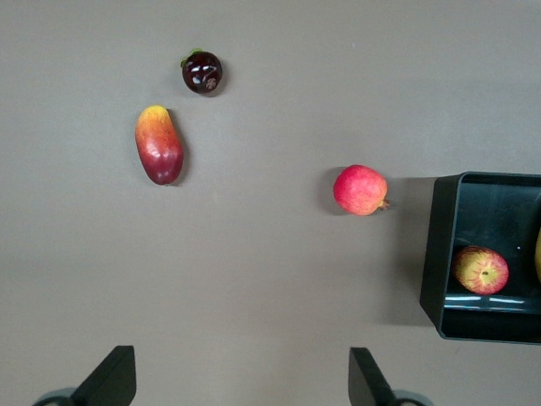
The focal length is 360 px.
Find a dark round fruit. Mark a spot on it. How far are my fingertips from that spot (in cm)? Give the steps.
Where the fingertips would meet: pixel (241, 366), depth ≈ 16.4 cm
Dark round fruit: pixel (202, 67), depth ≈ 53.1 cm
Forward = object depth - fingertip depth = 53.1 - 16.4 = 36.7 cm
Right of the fingertips ≈ -8.1 cm
Down from the fingertips ≈ -29.8 cm
Distance = sqrt(forward^2 + right^2 + down^2) = sqrt(36.7^2 + (-8.1)^2 + (-29.8)^2) = 48.0 cm
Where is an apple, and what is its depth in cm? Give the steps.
Position in the image: (481, 271)
Edge pixels: (470, 291), (490, 249)
Size in pixels = sqrt((490 - 470)^2 + (291 - 249)^2) = 47 px
True size ≈ 6.9 cm
Depth = focal length * true size / size in pixels = 360 * 6.9 / 47 = 52.9 cm
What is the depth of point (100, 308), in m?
0.65
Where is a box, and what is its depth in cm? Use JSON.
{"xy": [496, 211], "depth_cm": 58.8}
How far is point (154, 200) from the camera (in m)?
0.62
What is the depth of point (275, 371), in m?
0.66
